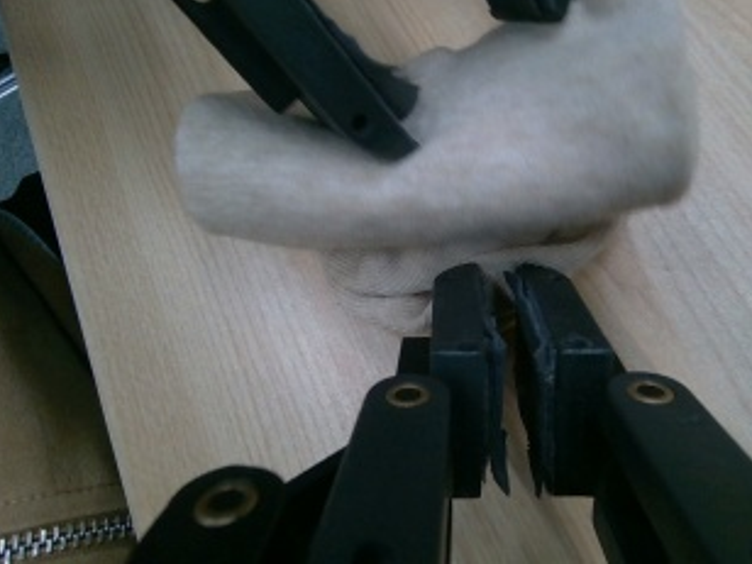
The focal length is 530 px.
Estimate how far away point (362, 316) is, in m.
0.118
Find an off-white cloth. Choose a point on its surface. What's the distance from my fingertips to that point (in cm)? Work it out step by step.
Where the fingertips would meet: pixel (492, 301), depth ≈ 11.2 cm
Off-white cloth: pixel (550, 123), depth ≈ 7.9 cm
Forward = object depth - fingertip depth = 7.9 - 11.2 = -3.3 cm
Right of the fingertips ≈ 0.6 cm
Down from the fingertips ≈ -2.9 cm
Distance = √(forward² + right² + down²) = √((-3.3)² + 0.6² + (-2.9)²) = 4.4 cm
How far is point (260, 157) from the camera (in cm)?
7.9
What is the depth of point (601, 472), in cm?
6.6
